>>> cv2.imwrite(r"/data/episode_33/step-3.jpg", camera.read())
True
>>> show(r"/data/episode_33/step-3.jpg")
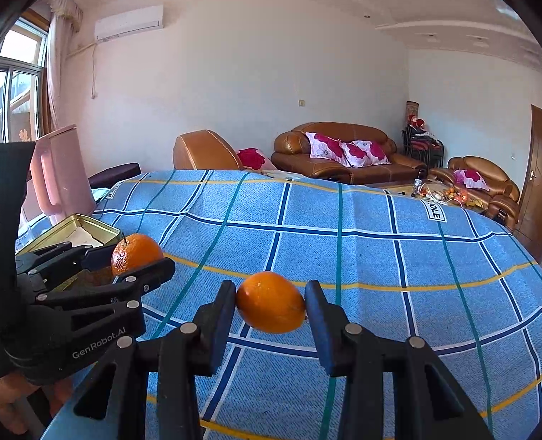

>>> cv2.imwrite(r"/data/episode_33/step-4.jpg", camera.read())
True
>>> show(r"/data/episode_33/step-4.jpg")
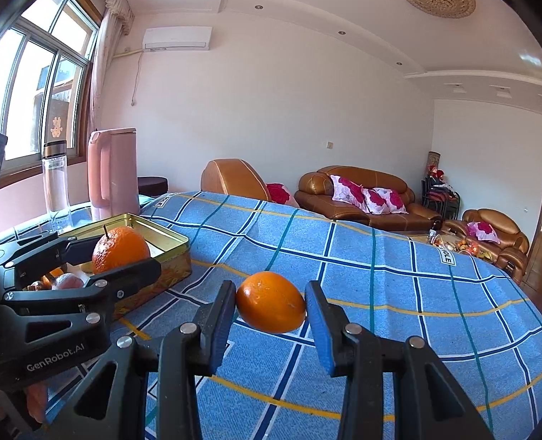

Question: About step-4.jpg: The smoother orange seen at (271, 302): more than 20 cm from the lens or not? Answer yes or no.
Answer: No

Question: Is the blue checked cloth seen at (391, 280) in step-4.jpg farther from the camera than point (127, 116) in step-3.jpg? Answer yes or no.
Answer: No

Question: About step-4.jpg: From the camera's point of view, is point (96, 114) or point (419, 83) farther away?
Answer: Point (419, 83)

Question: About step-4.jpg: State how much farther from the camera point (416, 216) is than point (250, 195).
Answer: Approx. 125 cm

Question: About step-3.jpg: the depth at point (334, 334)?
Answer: Approx. 7 cm

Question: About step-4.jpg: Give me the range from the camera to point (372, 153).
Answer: Approx. 301 cm

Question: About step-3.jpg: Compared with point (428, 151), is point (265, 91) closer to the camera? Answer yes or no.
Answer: Yes

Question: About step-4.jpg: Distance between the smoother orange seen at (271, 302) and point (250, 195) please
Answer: Approx. 121 cm

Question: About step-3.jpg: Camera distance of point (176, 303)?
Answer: Approx. 19 cm

